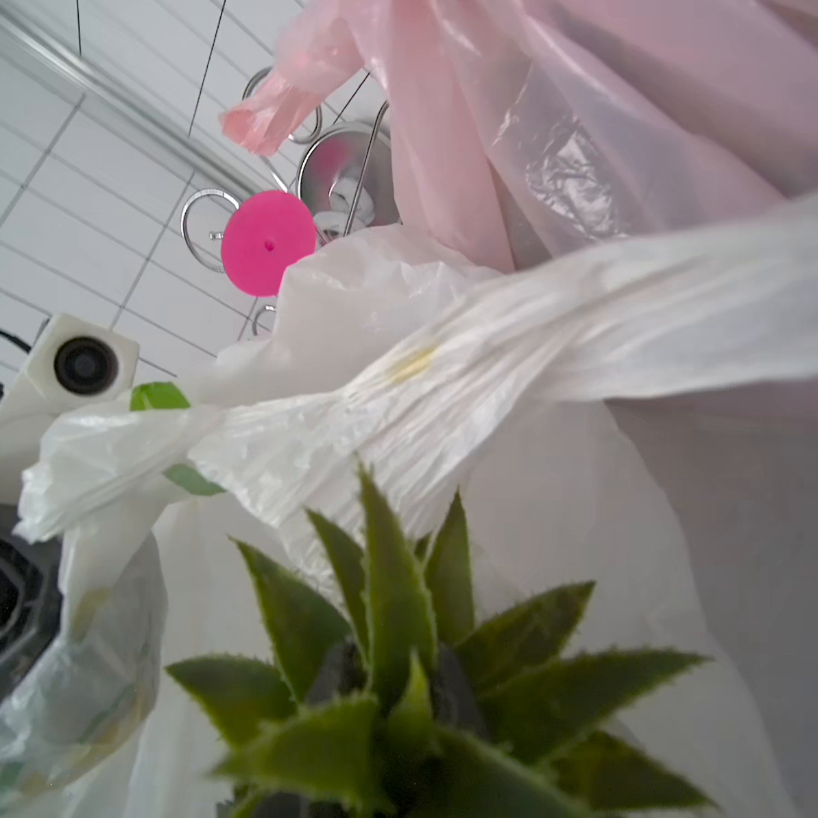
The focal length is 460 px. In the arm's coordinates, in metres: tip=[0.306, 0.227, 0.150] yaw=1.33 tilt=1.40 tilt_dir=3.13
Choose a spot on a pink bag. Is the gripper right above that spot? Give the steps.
Pink bag: pixel (594, 119)
Where the gripper would land: (711, 770)
Gap right in the image ≈ 0.089 m (as if seen from straight overhead; perspective puts the point's pixel left of the landing spot)
Gap up in the image ≈ 0.108 m
Image right, in the arm's axes = (cos(yaw), sin(yaw)) = (cos(1.33), sin(1.33)) = (0.238, 0.971)
Image up, in the arm's axes = (-sin(yaw), cos(yaw)) = (-0.971, 0.238)
Move = gap right · image right + gap up · image up = 0.089 · (0.238, 0.971) + 0.108 · (-0.971, 0.238) = (-0.084, 0.112) m
Goal = tip + move = (0.306, 0.227) + (-0.084, 0.112) = (0.222, 0.339) m
Distance to move = √((-0.084)² + 0.112²) = 0.140 m
Lined up (within 0.02 m)? 0.140 ≥ 0.02, so no
